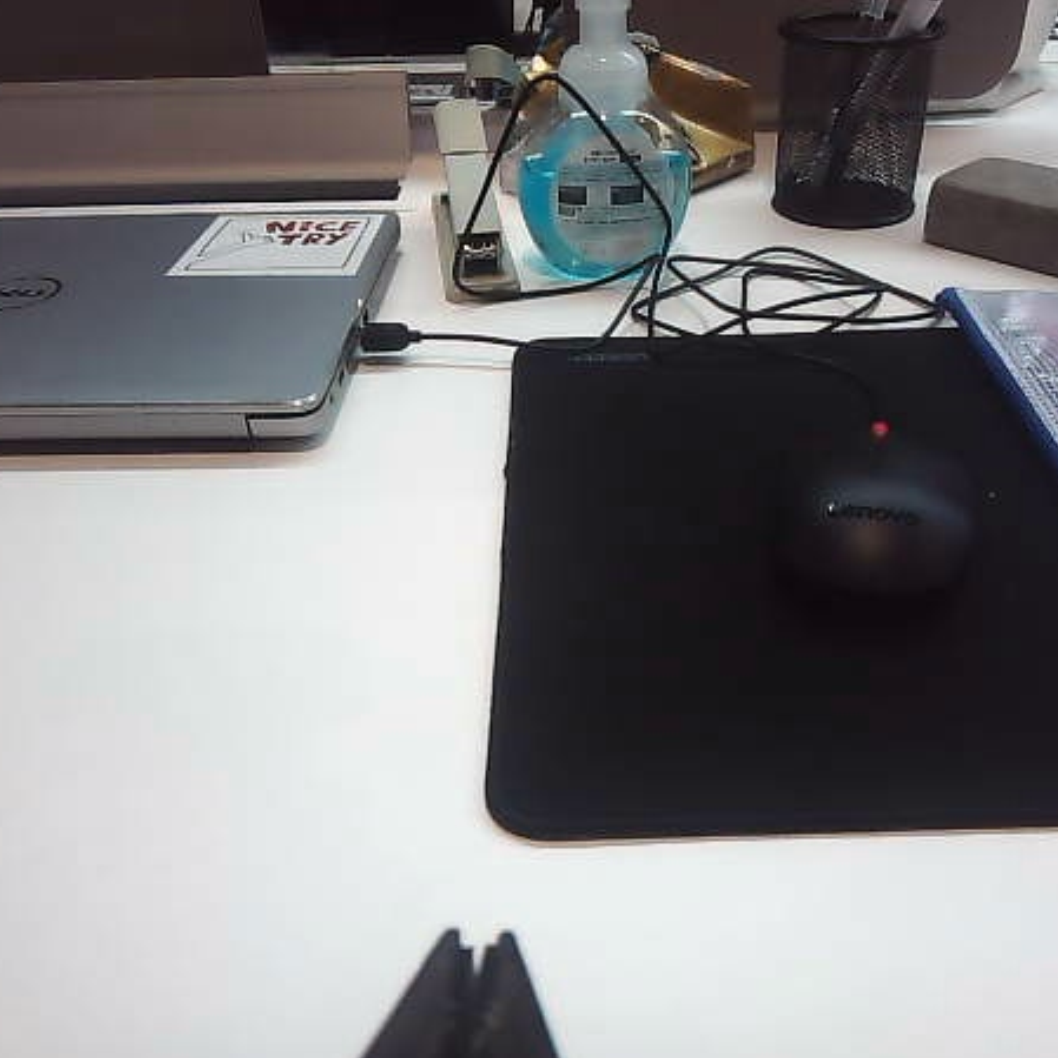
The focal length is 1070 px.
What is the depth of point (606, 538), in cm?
36.0
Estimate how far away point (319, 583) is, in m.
0.348
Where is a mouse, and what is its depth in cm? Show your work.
Pixel: (875, 505)
Edge pixels: (778, 510), (974, 510)
Span in the image = 974 - 778 = 196 px
Physical span ~ 5.8 cm
Distance = focal length * physical span / span in the image = 1070 * 5.8 / 196 = 31.7 cm
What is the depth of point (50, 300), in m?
0.489
